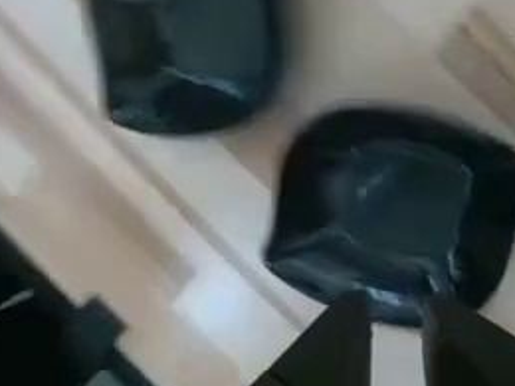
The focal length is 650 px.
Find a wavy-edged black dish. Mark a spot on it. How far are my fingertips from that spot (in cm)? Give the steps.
Where the fingertips would meet: pixel (397, 316), depth ~ 10.9 cm
Wavy-edged black dish: pixel (407, 191), depth ~ 22.7 cm
Ahead = object depth - fingertip depth = 22.7 - 10.9 = 11.8 cm
Right of the fingertips ~ 1.5 cm
Down from the fingertips ~ -2.4 cm
Total distance = sqrt(ahead**2 + right**2 + down**2) = sqrt(11.8**2 + 1.5**2 + (-2.4)**2) = 12.1 cm
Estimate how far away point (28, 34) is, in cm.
32.2
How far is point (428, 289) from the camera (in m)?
0.229
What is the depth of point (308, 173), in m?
0.243
